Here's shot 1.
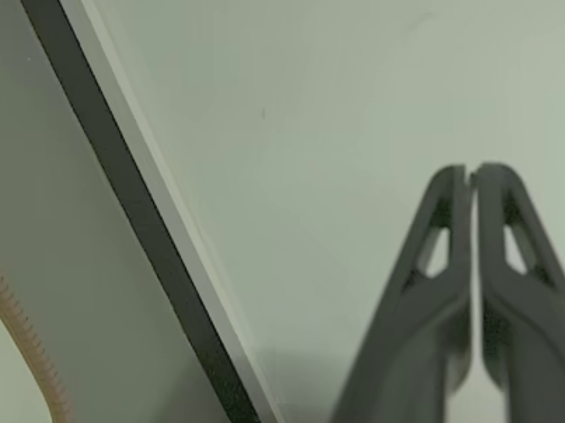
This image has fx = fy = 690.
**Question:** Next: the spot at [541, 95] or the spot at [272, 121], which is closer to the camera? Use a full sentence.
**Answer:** Looking at the spot at [541, 95] and the spot at [272, 121], what sits nearer the lens is the spot at [541, 95].

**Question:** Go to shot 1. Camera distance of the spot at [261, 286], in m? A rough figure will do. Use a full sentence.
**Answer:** The estimated depth of the spot at [261, 286] from the camera is 0.85 metres.

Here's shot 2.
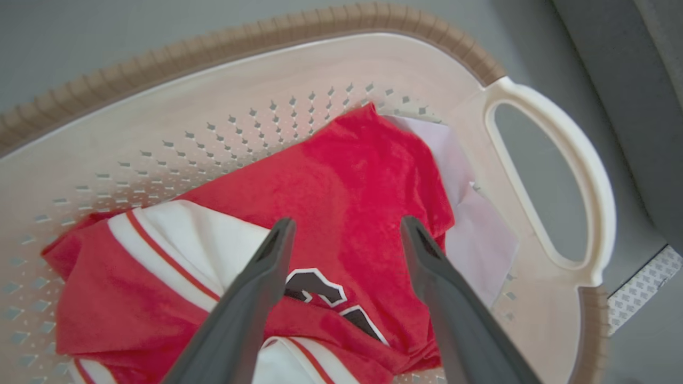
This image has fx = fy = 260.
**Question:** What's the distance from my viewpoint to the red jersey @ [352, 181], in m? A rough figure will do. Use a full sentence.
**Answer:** From the viewpoint of this photo, the red jersey @ [352, 181] is 0.19 metres away.

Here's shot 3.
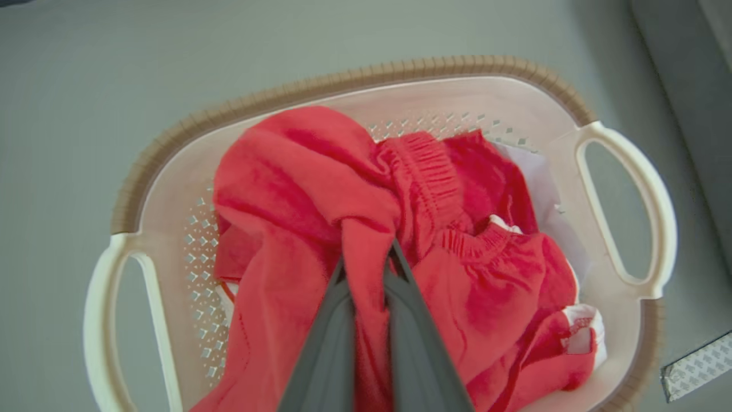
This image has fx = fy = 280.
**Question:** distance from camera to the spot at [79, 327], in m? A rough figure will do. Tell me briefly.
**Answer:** The spot at [79, 327] sits 0.26 metres from the camera.

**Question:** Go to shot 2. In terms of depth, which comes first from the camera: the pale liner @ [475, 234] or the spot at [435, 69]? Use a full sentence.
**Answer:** Between the spot at [435, 69] and the pale liner @ [475, 234], the nearer to the camera turns out to be the spot at [435, 69].

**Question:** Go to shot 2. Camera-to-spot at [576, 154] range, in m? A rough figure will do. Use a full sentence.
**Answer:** Looking through the camera, the spot at [576, 154] is about 0.11 metres away.

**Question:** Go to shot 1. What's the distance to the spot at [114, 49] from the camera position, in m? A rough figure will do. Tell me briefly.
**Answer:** The depth at the spot at [114, 49] is 0.72 metres.

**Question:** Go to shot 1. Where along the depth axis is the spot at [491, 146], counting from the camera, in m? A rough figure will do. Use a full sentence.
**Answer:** Looking through the camera, the spot at [491, 146] is about 0.64 metres away.

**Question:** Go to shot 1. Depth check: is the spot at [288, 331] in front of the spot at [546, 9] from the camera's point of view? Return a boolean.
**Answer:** false

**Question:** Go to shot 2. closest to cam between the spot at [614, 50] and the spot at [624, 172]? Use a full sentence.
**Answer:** The spot at [614, 50] and the spot at [624, 172] differ in depth, and the closer of them is the spot at [614, 50].

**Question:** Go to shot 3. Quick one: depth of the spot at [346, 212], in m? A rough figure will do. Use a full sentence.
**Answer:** The range from the camera to the spot at [346, 212] is 0.09 metres.

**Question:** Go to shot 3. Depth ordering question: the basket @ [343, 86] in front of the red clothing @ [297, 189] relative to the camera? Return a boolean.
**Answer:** false

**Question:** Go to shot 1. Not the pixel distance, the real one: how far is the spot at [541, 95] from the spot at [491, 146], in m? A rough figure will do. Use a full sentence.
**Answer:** Measured point to point, the spot at [541, 95] and the spot at [491, 146] are 0.07 metres apart.

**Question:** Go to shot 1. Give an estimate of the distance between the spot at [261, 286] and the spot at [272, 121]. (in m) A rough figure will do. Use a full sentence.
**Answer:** The distance from the spot at [261, 286] to the spot at [272, 121] is 0.23 metres.

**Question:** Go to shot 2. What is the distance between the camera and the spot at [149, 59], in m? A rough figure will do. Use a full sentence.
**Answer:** The spot at [149, 59] has a depth from the camera of 0.11 metres.

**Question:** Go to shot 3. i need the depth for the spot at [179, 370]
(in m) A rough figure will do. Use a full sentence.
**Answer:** The distance between the lens and the spot at [179, 370] is 0.16 metres.

